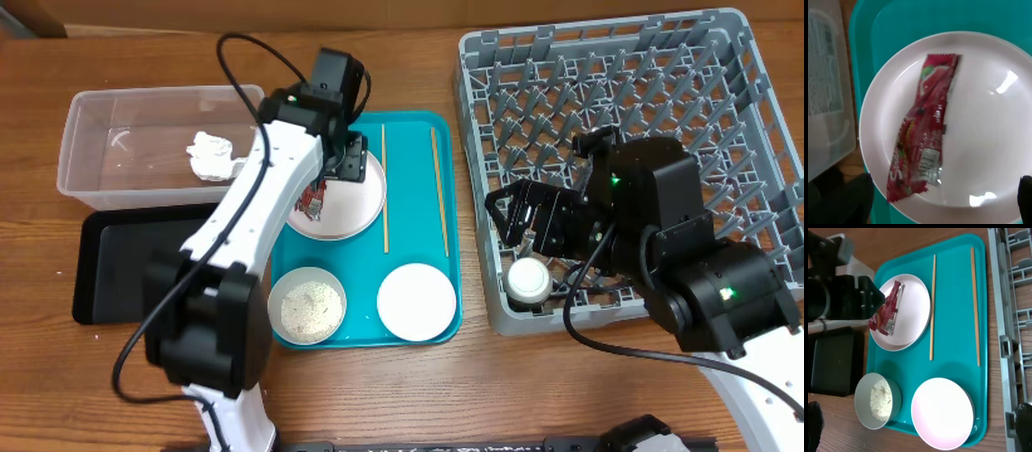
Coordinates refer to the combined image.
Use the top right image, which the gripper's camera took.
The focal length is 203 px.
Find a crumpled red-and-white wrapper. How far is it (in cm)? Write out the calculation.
Pixel: (921, 130)
Opposite edges: (909, 196), (937, 54)
Size in pixels = √((937 − 909)² + (196 − 54)²) = 145 px
True size ≈ 12.8 cm
Distance = focal length × true size ÷ size in pixels = 203 × 12.8 ÷ 145 = 17.9 cm
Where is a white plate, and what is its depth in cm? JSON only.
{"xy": [996, 124], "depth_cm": 19.3}
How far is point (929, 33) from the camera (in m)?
0.19
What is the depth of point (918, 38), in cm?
19.6
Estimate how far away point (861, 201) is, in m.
0.08
